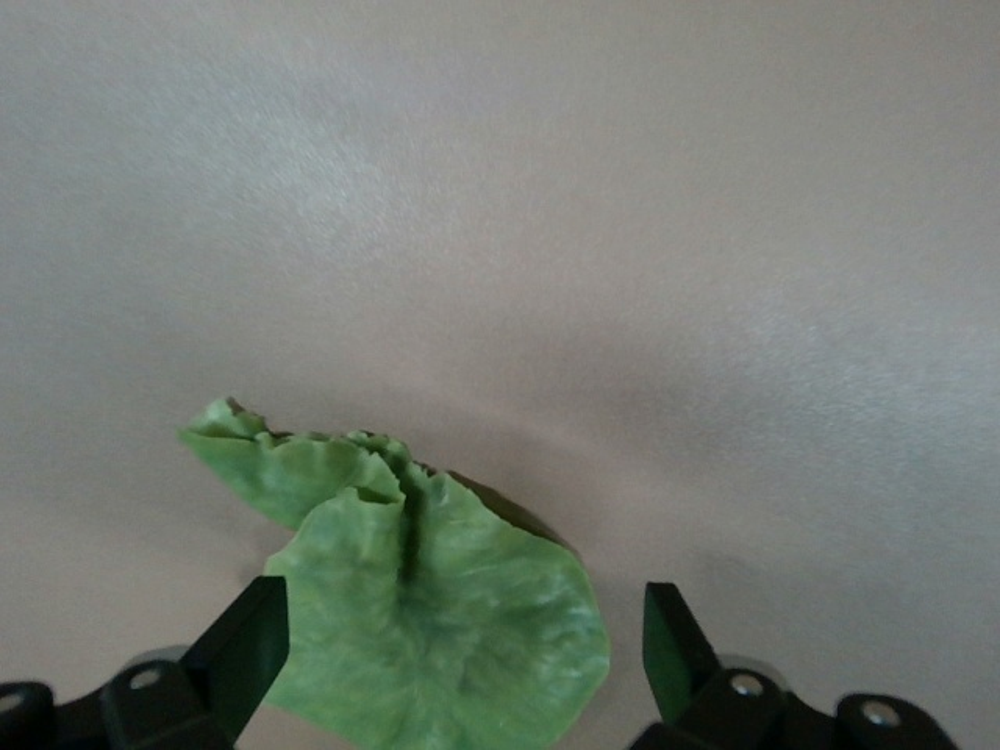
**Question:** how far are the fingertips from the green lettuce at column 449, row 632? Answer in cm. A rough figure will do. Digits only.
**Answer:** 3

